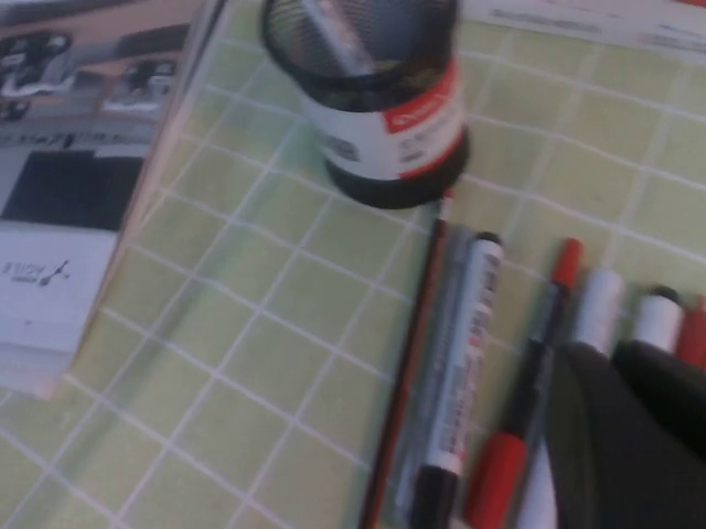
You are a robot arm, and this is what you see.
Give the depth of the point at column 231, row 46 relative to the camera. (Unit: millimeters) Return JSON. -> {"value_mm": 455}
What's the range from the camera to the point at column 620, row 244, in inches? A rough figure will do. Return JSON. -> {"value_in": 13}
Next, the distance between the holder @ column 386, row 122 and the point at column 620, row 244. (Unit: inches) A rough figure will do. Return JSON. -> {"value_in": 5}
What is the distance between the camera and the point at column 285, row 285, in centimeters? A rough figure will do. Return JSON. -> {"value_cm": 36}
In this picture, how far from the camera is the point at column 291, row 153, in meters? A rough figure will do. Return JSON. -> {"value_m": 0.40}
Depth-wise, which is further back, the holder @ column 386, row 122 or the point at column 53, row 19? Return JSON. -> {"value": "point at column 53, row 19"}
